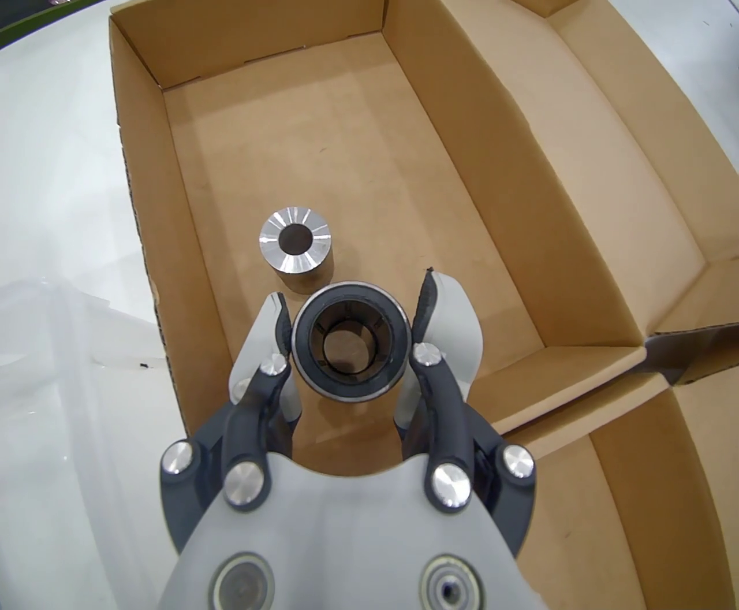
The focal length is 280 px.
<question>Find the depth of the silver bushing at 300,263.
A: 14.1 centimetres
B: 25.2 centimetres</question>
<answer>A</answer>
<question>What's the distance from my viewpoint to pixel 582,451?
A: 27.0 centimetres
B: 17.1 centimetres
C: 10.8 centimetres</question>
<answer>B</answer>
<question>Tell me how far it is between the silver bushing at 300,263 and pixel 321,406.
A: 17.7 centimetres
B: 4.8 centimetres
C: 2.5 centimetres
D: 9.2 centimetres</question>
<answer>D</answer>
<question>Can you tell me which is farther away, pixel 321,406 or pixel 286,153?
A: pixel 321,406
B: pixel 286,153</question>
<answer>B</answer>
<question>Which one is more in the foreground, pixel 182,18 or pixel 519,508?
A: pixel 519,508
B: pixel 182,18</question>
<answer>A</answer>
